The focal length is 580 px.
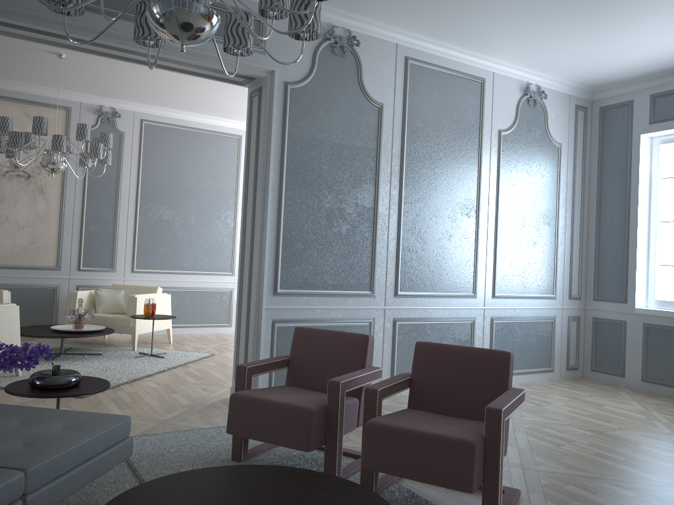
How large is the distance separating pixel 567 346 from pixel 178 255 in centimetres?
454

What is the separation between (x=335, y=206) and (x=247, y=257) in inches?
28.1

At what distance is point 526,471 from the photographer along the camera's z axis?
2873 mm

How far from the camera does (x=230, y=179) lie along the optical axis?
24.8 ft

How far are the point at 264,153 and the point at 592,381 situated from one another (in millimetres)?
3712

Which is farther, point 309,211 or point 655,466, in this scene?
point 309,211

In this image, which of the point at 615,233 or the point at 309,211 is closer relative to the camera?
the point at 309,211

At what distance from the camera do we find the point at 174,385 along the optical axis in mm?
4371

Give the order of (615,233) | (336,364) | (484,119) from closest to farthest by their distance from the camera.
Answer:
(336,364), (484,119), (615,233)

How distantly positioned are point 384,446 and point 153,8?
5.71 ft

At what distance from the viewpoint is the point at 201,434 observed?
124 inches

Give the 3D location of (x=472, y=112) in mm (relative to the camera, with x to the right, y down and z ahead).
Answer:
(1124, -1072, 4826)

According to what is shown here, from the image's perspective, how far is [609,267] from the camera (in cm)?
539

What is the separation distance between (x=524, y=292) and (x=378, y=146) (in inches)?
77.1

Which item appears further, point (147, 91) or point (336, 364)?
point (147, 91)

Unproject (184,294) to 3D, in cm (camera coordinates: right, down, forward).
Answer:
(-189, 65, 724)

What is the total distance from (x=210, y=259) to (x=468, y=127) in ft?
12.9

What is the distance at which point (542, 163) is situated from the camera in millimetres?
5270

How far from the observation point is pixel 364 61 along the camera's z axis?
4264 millimetres

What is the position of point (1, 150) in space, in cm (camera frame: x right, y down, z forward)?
(-287, -79, 500)

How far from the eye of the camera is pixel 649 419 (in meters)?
4.03

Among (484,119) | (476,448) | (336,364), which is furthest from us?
(484,119)

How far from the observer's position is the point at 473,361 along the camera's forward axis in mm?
2611
